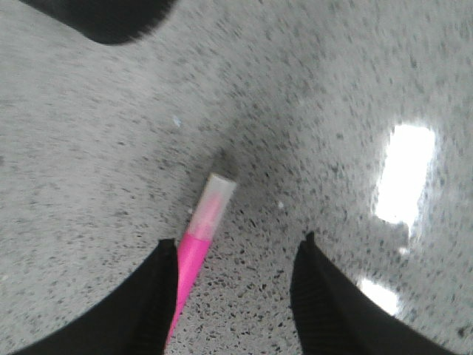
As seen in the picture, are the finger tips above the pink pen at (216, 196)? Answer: no
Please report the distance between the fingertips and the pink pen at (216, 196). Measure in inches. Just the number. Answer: 3.2
